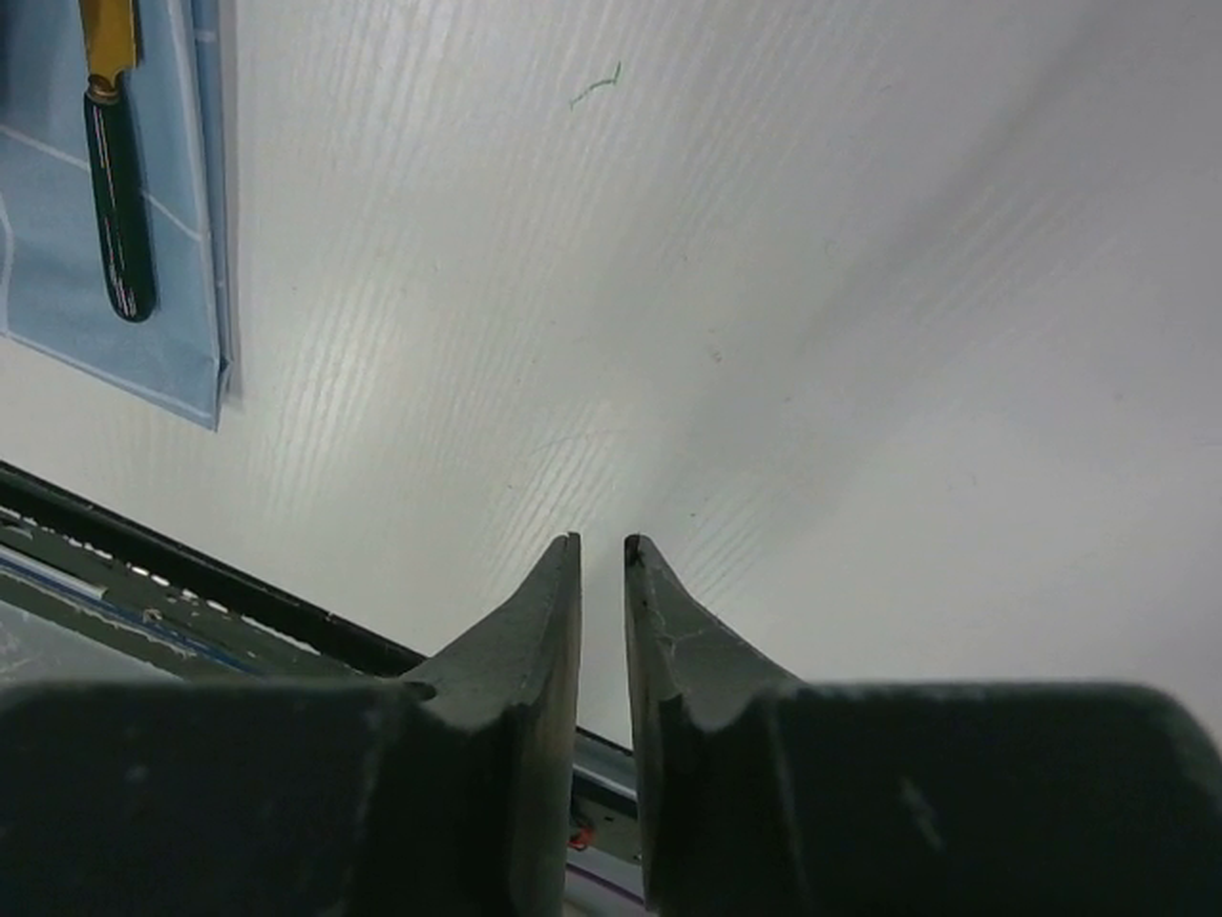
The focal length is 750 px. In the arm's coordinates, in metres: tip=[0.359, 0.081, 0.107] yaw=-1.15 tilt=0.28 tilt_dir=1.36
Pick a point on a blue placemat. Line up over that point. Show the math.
Blue placemat: pixel (172, 358)
Spot straight below the gripper: (676, 307)
Error right in the picture ≈ -0.185 m
Error up in the picture ≈ -0.041 m
Picture right, in the arm's axes = (cos(yaw), sin(yaw)) = (cos(-1.15), sin(-1.15)) = (0.408, -0.913)
Picture up, in the arm's axes = (-sin(yaw), cos(yaw)) = (0.913, 0.408)
Move = error right × picture right + error up × picture up = -0.185 × (0.408, -0.913) + (-0.041) × (0.913, 0.408) = (-0.113, 0.152) m
Goal = tip + move = (0.359, 0.081) + (-0.113, 0.152) = (0.246, 0.233) m
Distance to move = √((-0.113)² + 0.152²) = 0.189 m
Lined up to begin with (within 0.02 m)? 0.189 ≥ 0.02, so no
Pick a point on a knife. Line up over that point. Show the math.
Knife: pixel (128, 295)
Spot straight below the gripper: (676, 307)
Error right in the picture ≈ -0.188 m
Error up in the picture ≈ -0.014 m
Picture right, in the arm's axes = (cos(yaw), sin(yaw)) = (cos(-1.15), sin(-1.15)) = (0.408, -0.913)
Picture up, in the arm's axes = (-sin(yaw), cos(yaw)) = (0.913, 0.408)
Move = error right × picture right + error up × picture up = -0.188 × (0.408, -0.913) + (-0.014) × (0.913, 0.408) = (-0.089, 0.166) m
Goal = tip + move = (0.359, 0.081) + (-0.089, 0.166) = (0.270, 0.247) m
Distance to move = √((-0.089)² + 0.166²) = 0.188 m
Lined up to begin with (within 0.02 m)? 0.188 ≥ 0.02, so no
